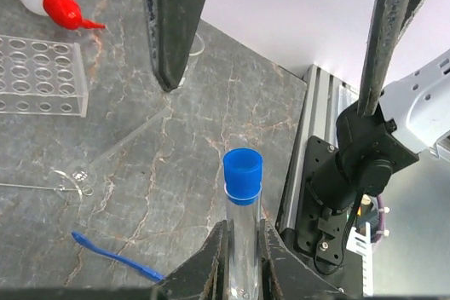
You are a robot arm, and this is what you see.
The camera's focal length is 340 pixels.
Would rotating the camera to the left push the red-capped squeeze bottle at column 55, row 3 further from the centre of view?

no

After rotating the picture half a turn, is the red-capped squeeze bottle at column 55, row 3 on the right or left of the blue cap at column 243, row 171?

right

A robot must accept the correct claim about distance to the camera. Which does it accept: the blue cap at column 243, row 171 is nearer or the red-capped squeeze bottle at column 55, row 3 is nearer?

the blue cap is nearer

